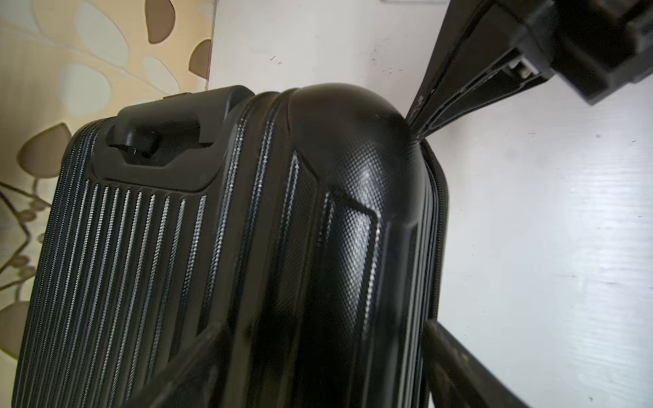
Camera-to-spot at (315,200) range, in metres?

0.095

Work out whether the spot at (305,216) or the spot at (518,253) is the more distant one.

spot at (518,253)

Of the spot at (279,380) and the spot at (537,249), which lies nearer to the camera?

spot at (279,380)

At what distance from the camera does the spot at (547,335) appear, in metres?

0.207

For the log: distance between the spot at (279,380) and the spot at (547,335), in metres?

0.252

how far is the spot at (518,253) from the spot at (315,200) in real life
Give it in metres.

0.235

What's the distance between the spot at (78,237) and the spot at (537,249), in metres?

0.429

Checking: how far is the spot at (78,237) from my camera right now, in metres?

0.210

